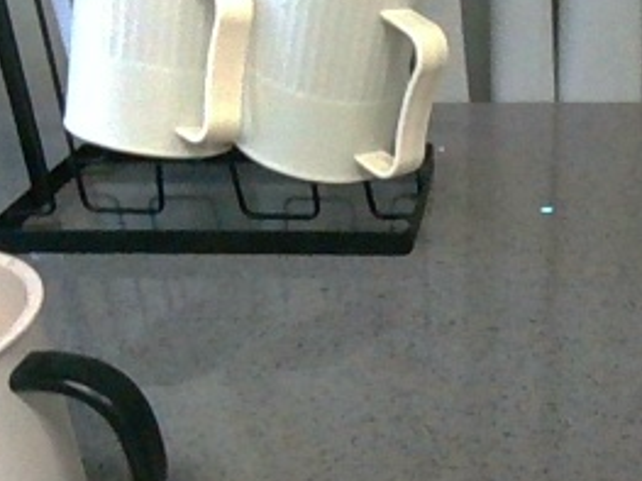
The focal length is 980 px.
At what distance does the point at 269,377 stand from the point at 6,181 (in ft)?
1.006

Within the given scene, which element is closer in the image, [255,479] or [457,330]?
[255,479]

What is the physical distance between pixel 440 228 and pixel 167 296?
0.149m

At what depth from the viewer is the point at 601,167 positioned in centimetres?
59.2

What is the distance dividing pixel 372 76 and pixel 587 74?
0.318m

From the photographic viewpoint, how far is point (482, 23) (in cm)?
72.5

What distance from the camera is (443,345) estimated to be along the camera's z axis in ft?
1.385

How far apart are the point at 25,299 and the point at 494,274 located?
238mm

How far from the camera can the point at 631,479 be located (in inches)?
12.88

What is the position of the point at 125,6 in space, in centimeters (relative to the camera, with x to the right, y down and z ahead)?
(-8.5, -10.4, 46.2)

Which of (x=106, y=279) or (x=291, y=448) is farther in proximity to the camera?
(x=106, y=279)

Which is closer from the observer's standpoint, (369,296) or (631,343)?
(631,343)

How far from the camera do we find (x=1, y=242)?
556 millimetres

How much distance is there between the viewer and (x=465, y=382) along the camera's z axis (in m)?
0.394

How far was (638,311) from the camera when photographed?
1.414 ft

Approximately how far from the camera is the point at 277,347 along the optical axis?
434 millimetres

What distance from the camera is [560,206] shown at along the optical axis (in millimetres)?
544

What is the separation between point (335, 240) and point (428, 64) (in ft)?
0.407

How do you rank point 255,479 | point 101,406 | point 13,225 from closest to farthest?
point 101,406, point 255,479, point 13,225

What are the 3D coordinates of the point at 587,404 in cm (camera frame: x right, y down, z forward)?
(10.4, 6.4, 37.1)

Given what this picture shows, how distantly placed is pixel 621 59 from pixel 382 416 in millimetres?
427

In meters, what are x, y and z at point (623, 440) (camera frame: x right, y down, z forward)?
(0.112, 0.075, 0.347)

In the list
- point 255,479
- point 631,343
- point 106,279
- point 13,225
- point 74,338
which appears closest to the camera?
point 255,479
